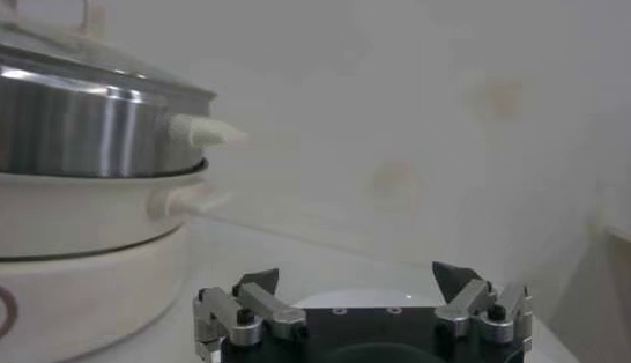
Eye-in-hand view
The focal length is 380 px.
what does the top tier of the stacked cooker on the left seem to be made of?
it looks like it's made of shiny metal, probably stainless steel.
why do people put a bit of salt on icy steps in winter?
salt lowers the freezing point of water, so it helps the ice melt.
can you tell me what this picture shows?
a stacked pot with a metal upper tier and cream lower parts sits on a white surface by a pale, stained wall, with a robot gripper in the foreground.
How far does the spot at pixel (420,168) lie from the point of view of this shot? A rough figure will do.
Roughly 25 in.
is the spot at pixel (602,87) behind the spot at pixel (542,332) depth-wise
Yes.
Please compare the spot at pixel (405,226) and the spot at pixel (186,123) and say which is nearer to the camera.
The spot at pixel (186,123).
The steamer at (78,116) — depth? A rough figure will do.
Roughly 10 in.
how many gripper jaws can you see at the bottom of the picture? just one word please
two
